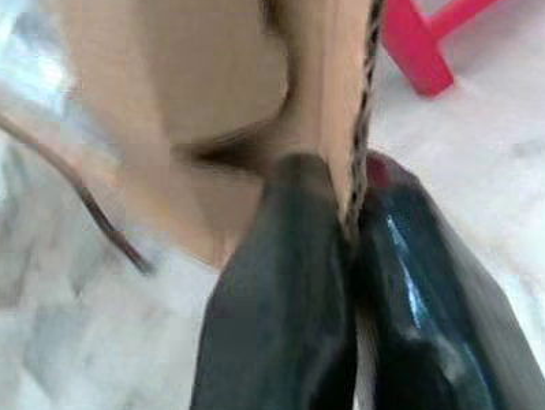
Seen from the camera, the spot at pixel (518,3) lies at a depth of 0.83 m.
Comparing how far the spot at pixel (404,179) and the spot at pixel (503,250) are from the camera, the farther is the spot at pixel (503,250).
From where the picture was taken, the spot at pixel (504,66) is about 0.81 m away.
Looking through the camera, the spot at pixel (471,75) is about 0.85 m away.
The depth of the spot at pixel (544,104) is 0.75 m.
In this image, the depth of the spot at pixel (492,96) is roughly 0.81 m.
